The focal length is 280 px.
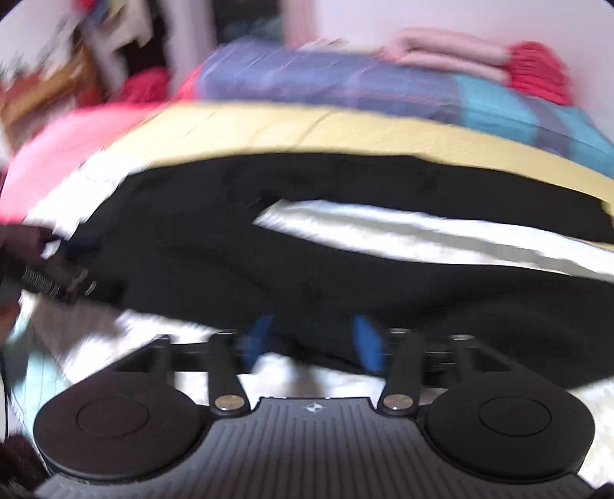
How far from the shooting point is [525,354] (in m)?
0.149

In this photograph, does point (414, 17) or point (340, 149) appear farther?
point (414, 17)

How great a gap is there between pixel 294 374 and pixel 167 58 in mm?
2477

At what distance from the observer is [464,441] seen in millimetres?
41

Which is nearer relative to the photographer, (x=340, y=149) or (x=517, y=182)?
(x=517, y=182)

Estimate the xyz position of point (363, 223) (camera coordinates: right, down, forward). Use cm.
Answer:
(5.0, -2.7, 28.2)

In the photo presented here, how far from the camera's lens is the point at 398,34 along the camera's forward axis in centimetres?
112.4

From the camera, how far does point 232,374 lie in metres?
0.069

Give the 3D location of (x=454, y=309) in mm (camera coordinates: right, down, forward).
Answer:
(95, 40, 174)

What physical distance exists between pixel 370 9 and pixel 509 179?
4.575ft

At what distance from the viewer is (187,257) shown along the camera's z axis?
25.2cm

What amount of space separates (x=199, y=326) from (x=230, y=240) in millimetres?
90

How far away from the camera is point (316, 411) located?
0.181 feet

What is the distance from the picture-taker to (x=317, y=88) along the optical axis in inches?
35.15

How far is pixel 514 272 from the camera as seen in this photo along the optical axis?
192 mm

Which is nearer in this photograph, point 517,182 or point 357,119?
point 517,182

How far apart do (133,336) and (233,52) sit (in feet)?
4.559
